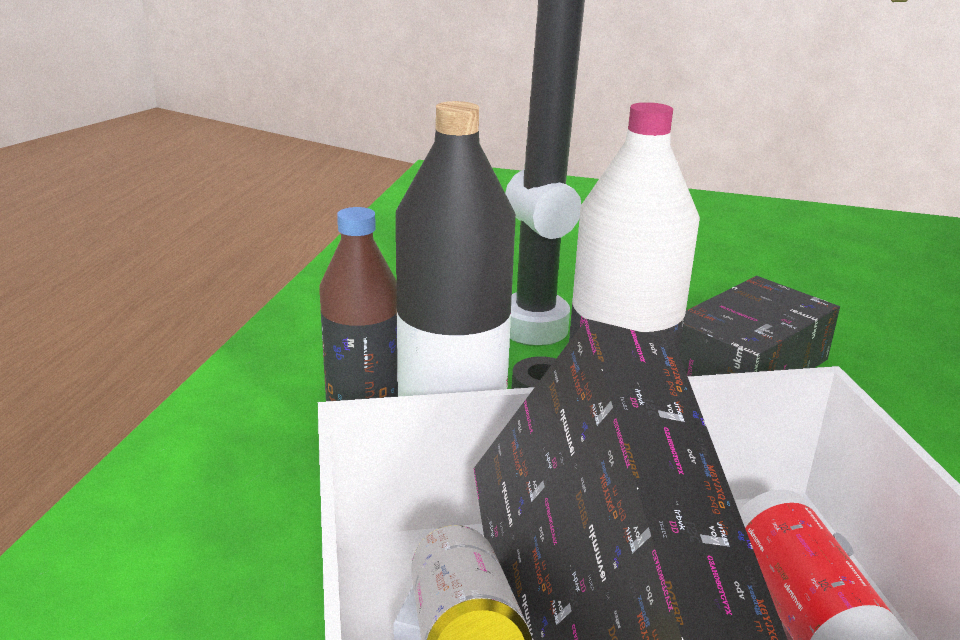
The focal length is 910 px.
Is the bottle at (359, 314) more than 10 in from where the picture was taken?
yes

How far is the bottle at (359, 314) away from the box at (757, 330)? (in inches) Reply in plain English.
Roughly 15.5 in.

Quick one: depth of the box at (757, 330)? (in inches) Reply in plain English.
Looks like 34.5 in.

Of the surface at (699, 581) and the surface at (949, 518), which one is farther from the camera? Reply in plain English.
The surface at (949, 518), it's more distant.

Estimate the camera's range to the surface at (853, 515). (in inches) Reply in plain English.
26.9 in, roughly.

what depth is the surface at (763, 358) at
(in inches) Reply in plain English.
The depth is 33.2 in.

Compare the depth of the surface at (803, 180) and the surface at (356, 102). Which is farther? Reply in plain English.
The surface at (356, 102) is more distant.

